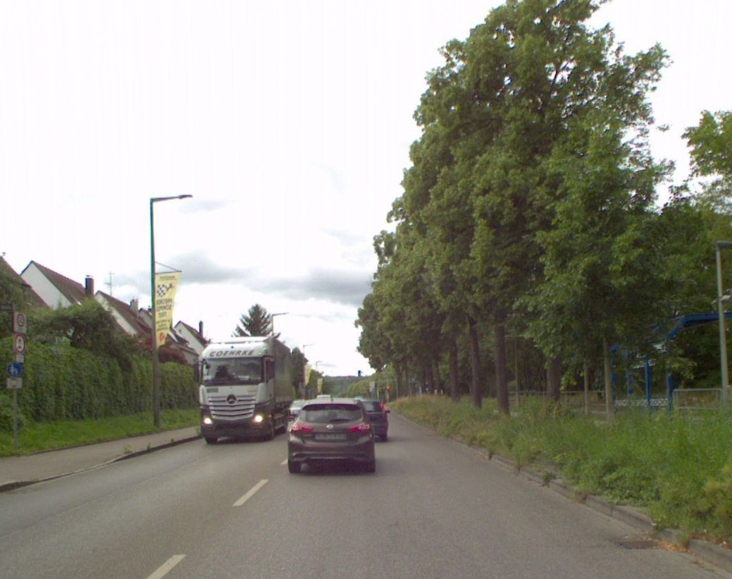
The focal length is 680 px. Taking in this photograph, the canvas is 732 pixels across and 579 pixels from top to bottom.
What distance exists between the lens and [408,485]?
452 inches

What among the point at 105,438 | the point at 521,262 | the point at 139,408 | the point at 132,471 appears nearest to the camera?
the point at 132,471

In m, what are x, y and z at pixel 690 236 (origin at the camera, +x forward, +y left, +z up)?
(43.58, -20.09, 3.04)

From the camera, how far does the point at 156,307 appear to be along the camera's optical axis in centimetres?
3248

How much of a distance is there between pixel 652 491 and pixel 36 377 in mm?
21719

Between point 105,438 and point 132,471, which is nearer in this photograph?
point 132,471

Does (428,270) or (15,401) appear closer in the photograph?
(15,401)

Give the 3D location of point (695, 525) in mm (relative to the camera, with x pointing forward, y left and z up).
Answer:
(6624, -3296, -2334)

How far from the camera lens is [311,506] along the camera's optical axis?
30.0 ft

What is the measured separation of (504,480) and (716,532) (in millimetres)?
5776

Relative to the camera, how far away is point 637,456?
8.76m

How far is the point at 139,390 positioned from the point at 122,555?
29969 mm

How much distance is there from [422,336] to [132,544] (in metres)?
34.3

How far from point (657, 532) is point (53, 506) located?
846 centimetres

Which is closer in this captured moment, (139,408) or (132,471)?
(132,471)

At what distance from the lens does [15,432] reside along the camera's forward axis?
18721mm

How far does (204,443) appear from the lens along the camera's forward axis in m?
25.2

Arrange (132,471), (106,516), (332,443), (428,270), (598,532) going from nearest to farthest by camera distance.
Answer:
(598,532) → (106,516) → (332,443) → (132,471) → (428,270)

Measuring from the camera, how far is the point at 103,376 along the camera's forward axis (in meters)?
29.9

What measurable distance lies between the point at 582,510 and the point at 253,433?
1759 centimetres

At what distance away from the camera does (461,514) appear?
8407mm

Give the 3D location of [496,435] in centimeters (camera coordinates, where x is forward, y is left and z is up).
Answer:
(1741, -336, -375)

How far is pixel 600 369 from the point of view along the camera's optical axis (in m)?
15.0
